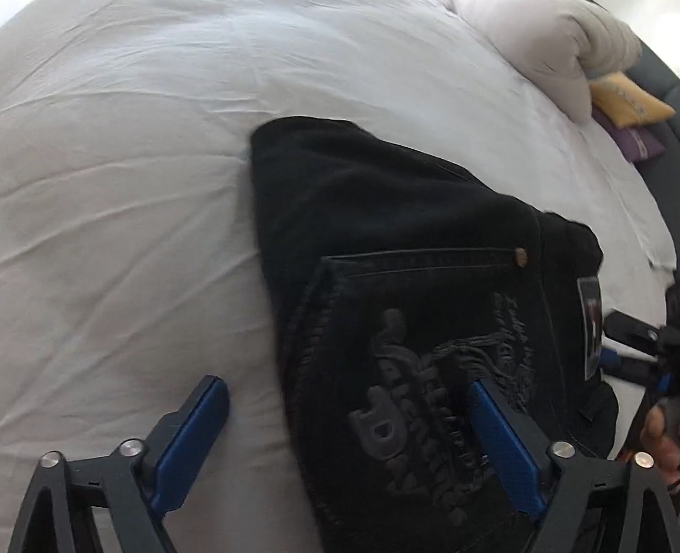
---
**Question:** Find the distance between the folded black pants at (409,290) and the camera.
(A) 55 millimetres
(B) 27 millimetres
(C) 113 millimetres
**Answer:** (C) 113 millimetres

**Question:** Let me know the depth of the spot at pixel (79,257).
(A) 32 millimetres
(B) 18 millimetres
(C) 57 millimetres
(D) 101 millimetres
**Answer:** (D) 101 millimetres

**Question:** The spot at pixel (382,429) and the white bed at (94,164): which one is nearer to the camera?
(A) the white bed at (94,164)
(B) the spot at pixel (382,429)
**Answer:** (B) the spot at pixel (382,429)

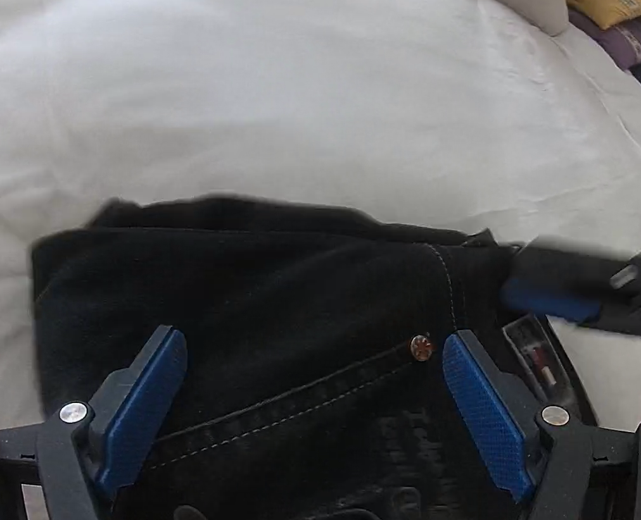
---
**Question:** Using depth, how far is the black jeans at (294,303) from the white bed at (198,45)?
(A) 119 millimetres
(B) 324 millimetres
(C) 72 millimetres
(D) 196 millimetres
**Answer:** (D) 196 millimetres

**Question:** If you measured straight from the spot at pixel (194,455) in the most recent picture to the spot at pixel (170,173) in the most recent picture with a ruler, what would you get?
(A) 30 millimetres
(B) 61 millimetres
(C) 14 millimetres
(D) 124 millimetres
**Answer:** (D) 124 millimetres

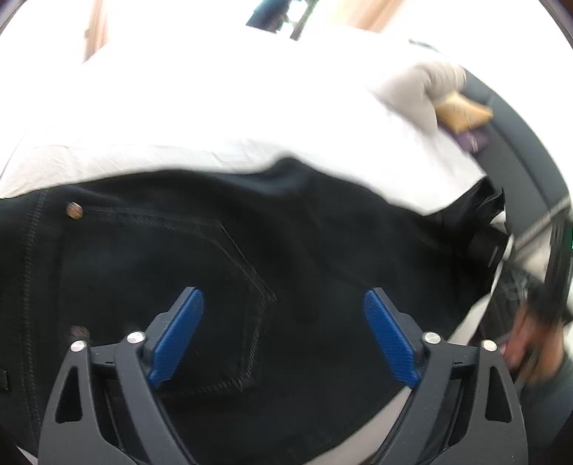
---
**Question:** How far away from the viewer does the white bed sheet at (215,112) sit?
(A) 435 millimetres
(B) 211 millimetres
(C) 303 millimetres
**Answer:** (C) 303 millimetres

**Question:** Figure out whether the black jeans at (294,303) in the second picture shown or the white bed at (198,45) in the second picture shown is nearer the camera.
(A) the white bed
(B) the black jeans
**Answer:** (B) the black jeans

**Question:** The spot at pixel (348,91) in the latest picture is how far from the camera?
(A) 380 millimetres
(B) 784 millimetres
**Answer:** (B) 784 millimetres

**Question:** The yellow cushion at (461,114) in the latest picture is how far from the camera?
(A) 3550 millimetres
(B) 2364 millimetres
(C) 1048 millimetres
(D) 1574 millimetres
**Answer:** (C) 1048 millimetres

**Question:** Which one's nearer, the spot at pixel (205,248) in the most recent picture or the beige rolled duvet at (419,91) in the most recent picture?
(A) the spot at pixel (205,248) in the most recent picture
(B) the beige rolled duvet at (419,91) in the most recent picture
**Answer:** (A) the spot at pixel (205,248) in the most recent picture

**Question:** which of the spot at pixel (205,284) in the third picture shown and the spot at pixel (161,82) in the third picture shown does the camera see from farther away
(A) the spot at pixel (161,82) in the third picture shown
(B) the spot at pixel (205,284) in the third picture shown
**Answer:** (A) the spot at pixel (161,82) in the third picture shown

